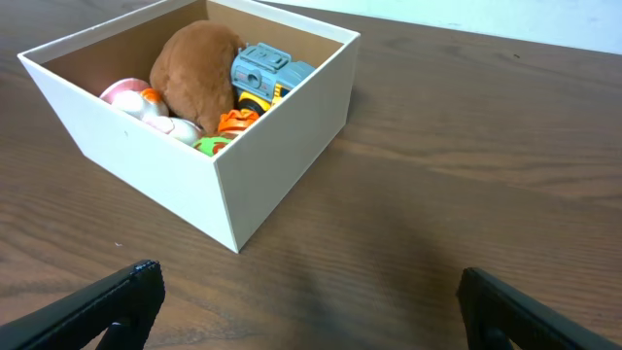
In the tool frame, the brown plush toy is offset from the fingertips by 4 inches to the left, 1 inch up and 8 inches forward.
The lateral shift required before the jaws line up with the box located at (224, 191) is 2 inches to the left.
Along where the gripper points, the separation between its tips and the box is 4 inches.
